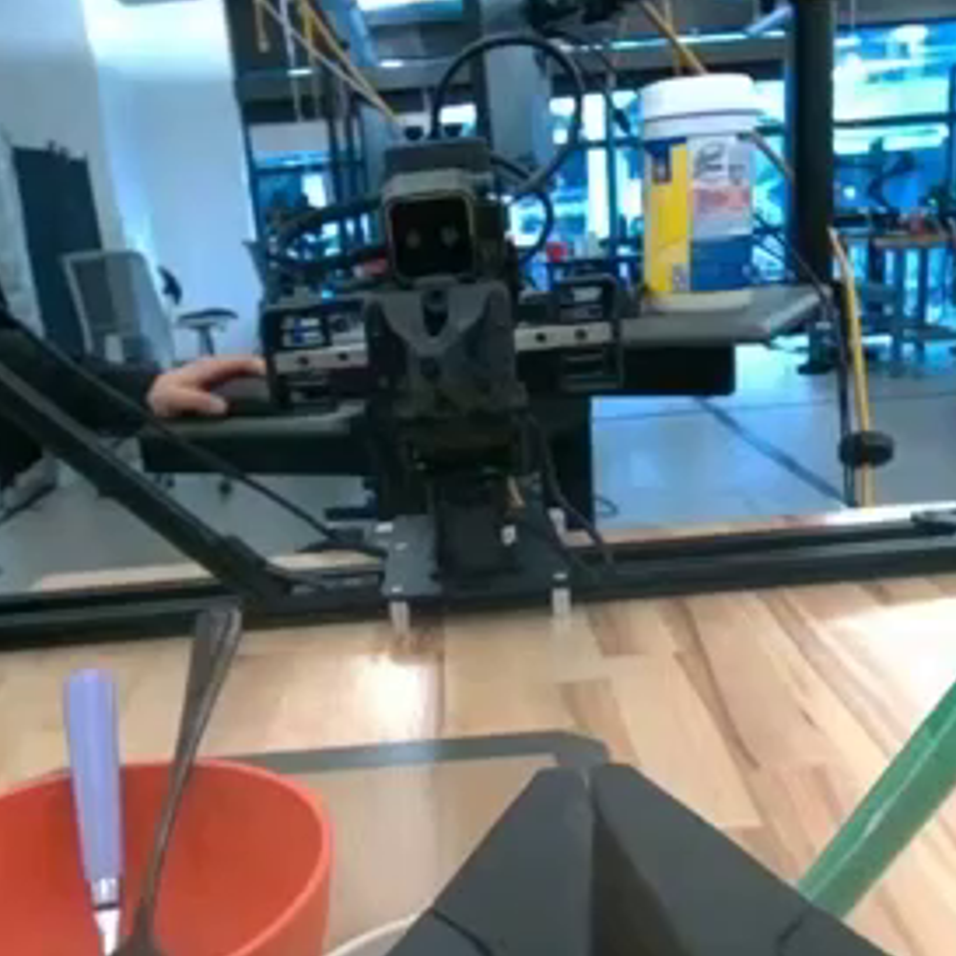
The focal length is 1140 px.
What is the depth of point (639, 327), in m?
1.03
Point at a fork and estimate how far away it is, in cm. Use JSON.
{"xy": [169, 807], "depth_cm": 39.1}
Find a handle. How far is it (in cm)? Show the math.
Location: (89, 786)
Edge pixels: (87, 670), (103, 901)
Span in pixels = √((103 − 87)² + (901 − 670)²) = 232 px
Actual span ≈ 8.2 cm
Distance = focal length × actual span ÷ span in pixels = 1140 × 8.2 ÷ 232 = 40.3 cm
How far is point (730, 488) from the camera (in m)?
3.58
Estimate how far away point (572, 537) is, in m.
0.82
